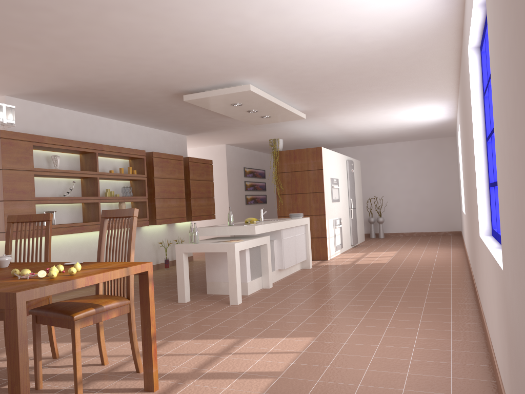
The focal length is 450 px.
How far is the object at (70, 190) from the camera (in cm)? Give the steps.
Endpoints: (75, 181), (64, 196)
Actual size: about 24.7 cm
Size in the image = sqrt((75 - 64)^2 + (196 - 181)^2) = 19 px
Distance = focal length * actual size / size in the image = 450 * 24.7 / 19 = 585.0 cm
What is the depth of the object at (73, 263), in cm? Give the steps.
Endpoints: (63, 263), (81, 263)
Actual size: about 10.7 cm
Size in the image = 81 - 63 = 18 px
Distance = focal length * actual size / size in the image = 450 * 10.7 / 18 = 267.5 cm
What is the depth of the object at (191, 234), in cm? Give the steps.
Endpoints: (191, 222), (191, 243)
Actual size: about 23.8 cm
Size in the image = 243 - 222 = 21 px
Distance = focal length * actual size / size in the image = 450 * 23.8 / 21 = 510.0 cm
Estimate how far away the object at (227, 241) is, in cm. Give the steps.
Endpoints: (214, 241), (242, 240)
Actual size: about 31.9 cm
Size in the image = sqrt((242 - 214)^2 + (241 - 240)^2) = 28 px
Distance = focal length * actual size / size in the image = 450 * 31.9 / 28 = 512.7 cm
